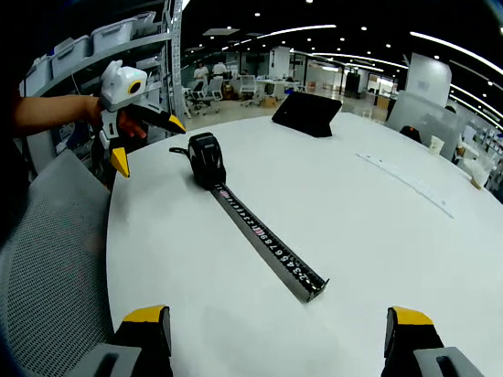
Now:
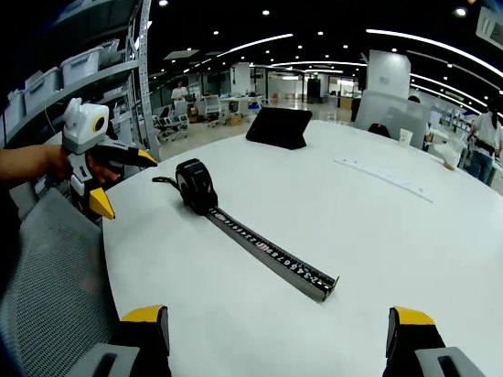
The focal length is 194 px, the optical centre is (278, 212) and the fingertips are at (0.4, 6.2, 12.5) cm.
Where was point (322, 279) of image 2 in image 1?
[311, 277]
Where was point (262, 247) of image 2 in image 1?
[258, 232]
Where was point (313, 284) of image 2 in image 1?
[300, 281]
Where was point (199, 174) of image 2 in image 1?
[210, 148]
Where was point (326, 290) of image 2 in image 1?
[312, 291]
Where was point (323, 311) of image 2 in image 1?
[307, 313]
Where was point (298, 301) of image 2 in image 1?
[284, 299]
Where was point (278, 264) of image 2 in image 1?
[269, 253]
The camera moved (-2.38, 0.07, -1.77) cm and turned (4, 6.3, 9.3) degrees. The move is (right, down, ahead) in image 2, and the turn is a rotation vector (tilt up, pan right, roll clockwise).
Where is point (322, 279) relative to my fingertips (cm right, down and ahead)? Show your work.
Match in image 1: (311, 277)
Lens distortion: small
Without the rotation = (311, 277) rotated by (-4, -6.3, -9.3) degrees = (301, 287)
Shift in x = 301 − 322 = -21 px
Pixels from centre = 301 − 278 = 23 px
Depth = (focal length × move right − pixels from centre × move ahead) ÷ shift = (194 × (-2.38) − 23 × (-1.77)) ÷ (-21) = (-461.72 − (-40.71)) ÷ (-21) = -421.01 ÷ (-21) = 20.0 cm
Right of the camera ≈ 4.8 cm
Down from the camera ≈ 7.2 cm
From the fingertips = (right, down, depth) − fingertips = (4.8, 7.2, 20.0) − (0.4, 6.2, 12.5) = (4.4, 1.0, 7.5) cm
Would closing now pinch that exact spot? no
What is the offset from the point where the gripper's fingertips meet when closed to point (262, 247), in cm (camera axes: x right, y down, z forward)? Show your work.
Match in image 1: (258, 232)
Lens distortion: small
Without the rotation = (258, 232) rotated by (-4, -6.3, -9.3) degrees = (241, 251)
Shift in x = 241 − 262 = -21 px
Pixels from centre = 241 − 278 = -37 px
Depth = (focal length × move right − pixels from centre × move ahead) ÷ shift = (194 × (-2.38) − (-37) × (-1.77)) ÷ (-21) = (-461.72 − 65.49) ÷ (-21) = -527.21 ÷ (-21) = 25.1 cm
Right of the camera = (x − centre x) × depth ÷ focal length = (262 − 278) × 25.1 ÷ 194 = -2.1 cm
Down from the camera = (y − centre y) × depth ÷ focal length = (247 − 212) × 25.1 ÷ 194 = 4.5 cm
From the fingertips = (right, down, depth) − fingertips = (-2.1, 4.5, 25.1) − (0.4, 6.2, 12.5) = (-2.5, -1.7, 12.6) cm
Would closing now pinch that exact spot? no
